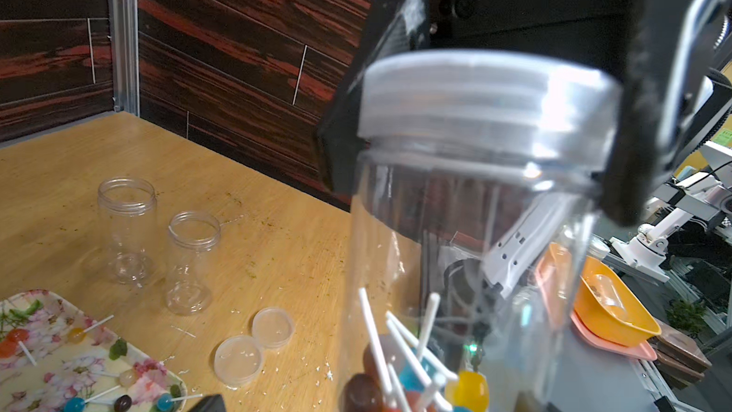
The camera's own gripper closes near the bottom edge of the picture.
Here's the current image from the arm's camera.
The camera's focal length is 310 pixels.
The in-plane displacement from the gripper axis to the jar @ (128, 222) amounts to 26.5 centimetres to the left and 6.1 centimetres down.
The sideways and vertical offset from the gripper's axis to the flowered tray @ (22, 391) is 30.8 centimetres to the left and 15.7 centimetres down.
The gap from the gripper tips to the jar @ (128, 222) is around 37.4 centimetres.
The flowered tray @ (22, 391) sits 36.9 centimetres from the gripper's fingertips.
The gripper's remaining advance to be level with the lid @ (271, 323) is 27.1 centimetres.
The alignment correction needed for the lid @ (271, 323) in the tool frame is 12.8 centimetres to the left and 21.2 centimetres down.
